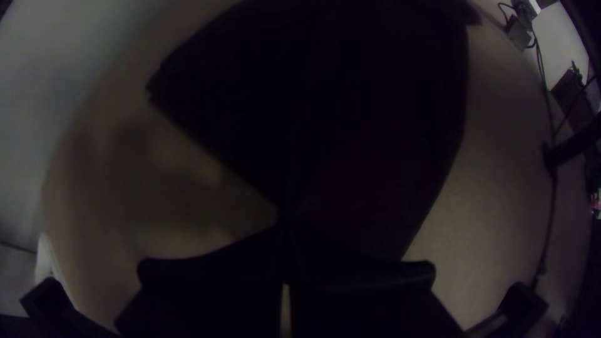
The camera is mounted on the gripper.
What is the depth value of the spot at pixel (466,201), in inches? 5.6 inches.
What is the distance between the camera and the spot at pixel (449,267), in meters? Looks like 0.128 meters.
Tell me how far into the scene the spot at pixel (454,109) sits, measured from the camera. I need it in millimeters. Roughly 154 millimeters from the viewpoint.
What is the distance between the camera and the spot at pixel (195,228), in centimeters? The depth is 17.0 centimeters.
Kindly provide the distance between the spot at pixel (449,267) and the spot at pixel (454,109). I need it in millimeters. I'd say 145 millimeters.
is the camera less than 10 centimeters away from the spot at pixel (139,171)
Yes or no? No.
